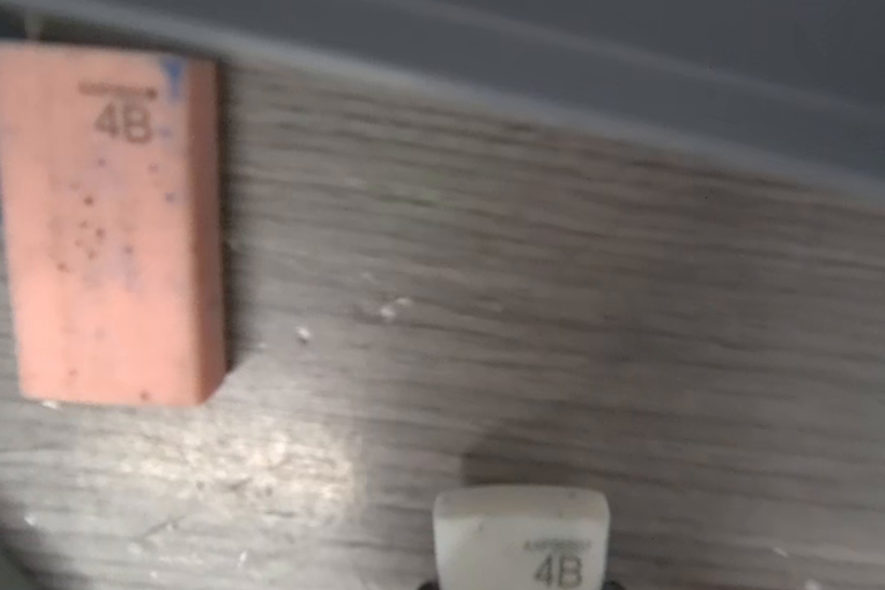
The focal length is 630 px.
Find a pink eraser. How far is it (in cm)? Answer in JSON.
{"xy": [104, 122], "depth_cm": 7.7}
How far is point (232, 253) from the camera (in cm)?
9.0
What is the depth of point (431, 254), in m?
0.091
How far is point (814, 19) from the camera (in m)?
0.082
